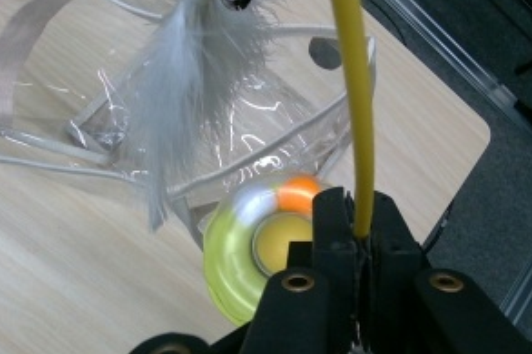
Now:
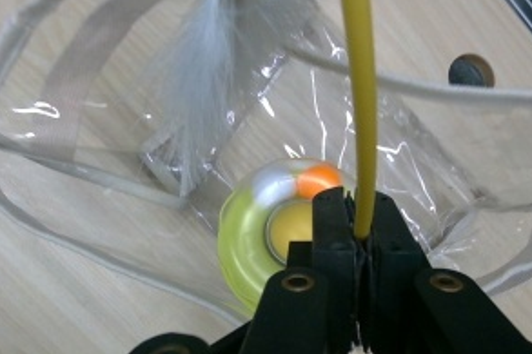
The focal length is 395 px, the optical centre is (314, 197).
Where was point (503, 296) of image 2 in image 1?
hidden
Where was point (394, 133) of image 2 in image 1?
[273, 95]
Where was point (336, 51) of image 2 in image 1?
hidden
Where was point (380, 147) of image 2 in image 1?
[260, 108]
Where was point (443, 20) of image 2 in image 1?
[298, 10]
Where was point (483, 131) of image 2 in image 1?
[341, 88]
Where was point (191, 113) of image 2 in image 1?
[106, 95]
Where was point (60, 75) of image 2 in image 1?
out of view
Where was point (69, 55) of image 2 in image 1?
[0, 48]
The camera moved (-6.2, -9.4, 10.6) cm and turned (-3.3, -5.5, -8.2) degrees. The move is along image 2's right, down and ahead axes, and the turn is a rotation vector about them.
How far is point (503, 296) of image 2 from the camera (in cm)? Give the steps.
Same point in image 1: hidden, so can't triangulate
Estimated depth: about 37.8 cm
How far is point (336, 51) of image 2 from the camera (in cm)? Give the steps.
Same point in image 1: hidden, so can't triangulate
Estimated depth: about 35.7 cm
